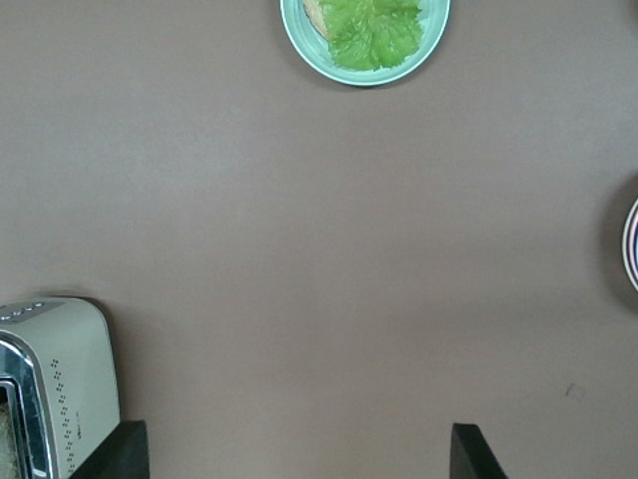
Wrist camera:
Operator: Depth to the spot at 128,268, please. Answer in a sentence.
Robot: The depth at the spot at 128,268 is 67.5 centimeters.
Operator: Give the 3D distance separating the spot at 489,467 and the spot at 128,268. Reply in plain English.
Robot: Straight-line distance, the spot at 489,467 to the spot at 128,268: 62.6 centimeters.
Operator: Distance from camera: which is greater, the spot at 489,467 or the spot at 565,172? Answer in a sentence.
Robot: Comparing the spot at 489,467 with the spot at 565,172, the object at greater depth is the spot at 565,172.
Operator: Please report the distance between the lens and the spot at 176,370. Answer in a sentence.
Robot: The distance between the camera and the spot at 176,370 comes out to 69.0 centimeters.
